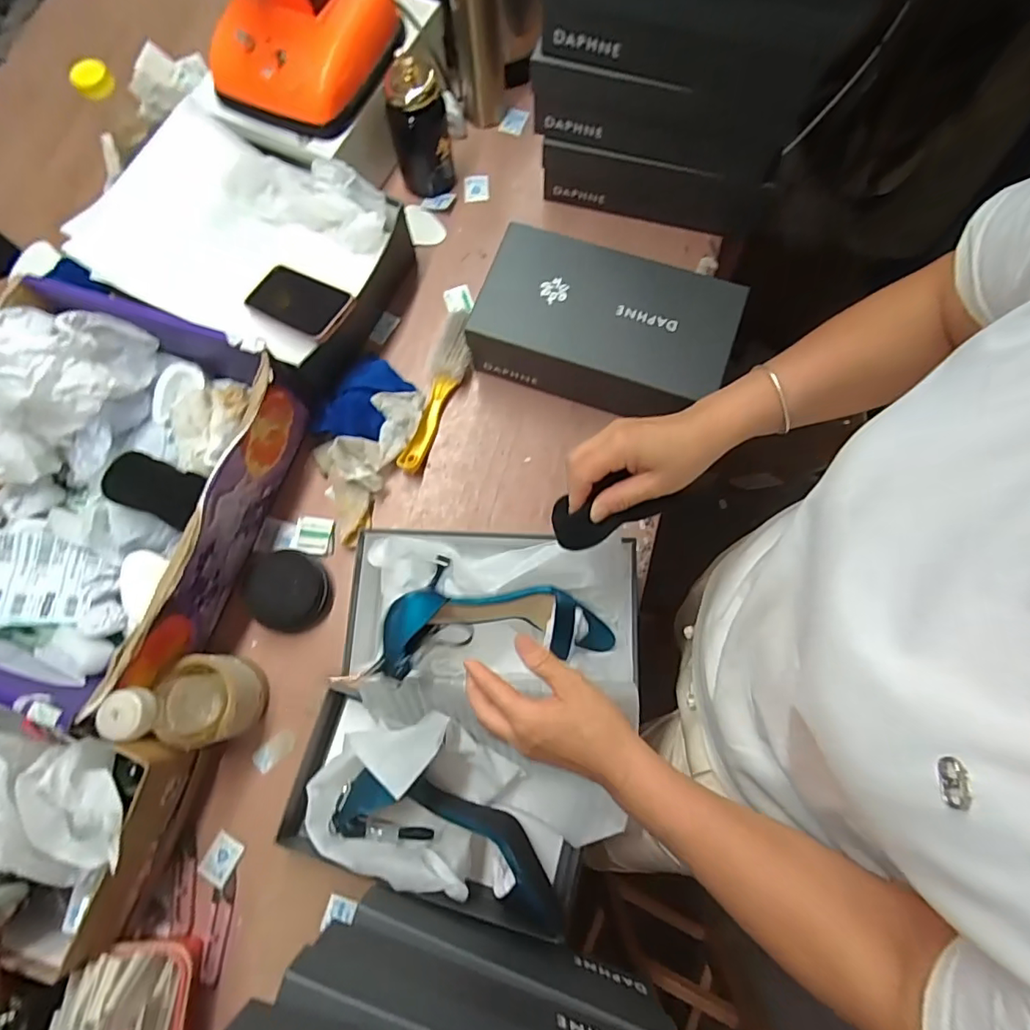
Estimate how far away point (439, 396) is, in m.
0.689
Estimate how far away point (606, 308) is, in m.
0.618
